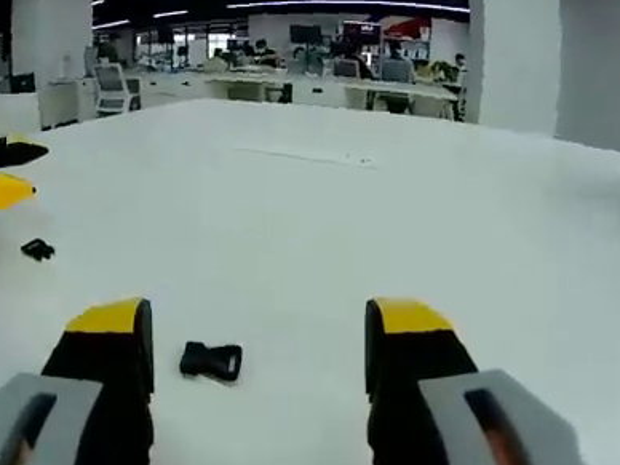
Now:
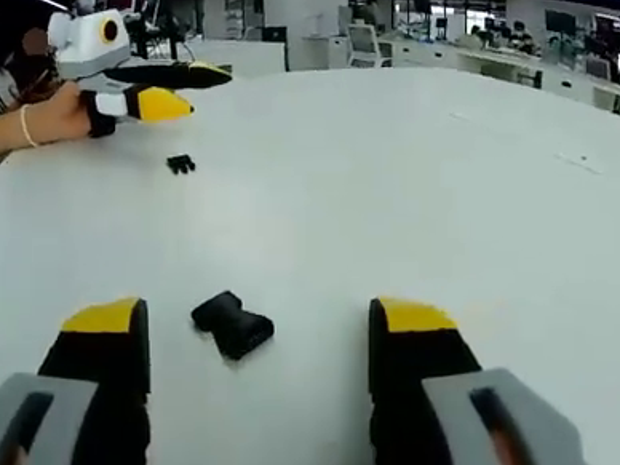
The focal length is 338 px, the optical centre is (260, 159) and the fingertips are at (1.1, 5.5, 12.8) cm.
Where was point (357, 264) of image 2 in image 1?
[244, 302]
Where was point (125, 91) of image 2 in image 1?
out of view
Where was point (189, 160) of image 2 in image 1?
[44, 244]
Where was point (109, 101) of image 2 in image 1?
out of view
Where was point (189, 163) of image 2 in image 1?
[46, 247]
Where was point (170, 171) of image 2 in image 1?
[31, 259]
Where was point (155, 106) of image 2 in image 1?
out of view
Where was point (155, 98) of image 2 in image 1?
out of view
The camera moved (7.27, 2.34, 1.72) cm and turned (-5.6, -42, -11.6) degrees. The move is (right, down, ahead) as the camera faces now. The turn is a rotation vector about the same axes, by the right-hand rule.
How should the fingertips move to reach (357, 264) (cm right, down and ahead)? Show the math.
In image 1: (244, 302)
Lens distortion: too large to triangulate
Estimated depth ~ 16.3 cm
Right of the camera ~ 5.0 cm
Down from the camera ~ 5.4 cm
Offset = (right, down, depth) - fingertips = (5.0, 5.4, 16.3) - (1.1, 5.5, 12.8) = (3.9, -0.1, 3.5) cm
Would the fingertips close on that exact spot? no
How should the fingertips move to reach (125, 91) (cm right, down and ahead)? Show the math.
In image 1: out of view, so can't triangulate
Estimated depth ~ 30.1 cm
Right of the camera ~ -13.0 cm
Down from the camera ~ -6.5 cm
Offset = (right, down, depth) - fingertips = (-13.0, -6.5, 30.1) - (1.1, 5.5, 12.8) = (-14.1, -12.0, 17.3) cm
Would the fingertips close on that exact spot? no
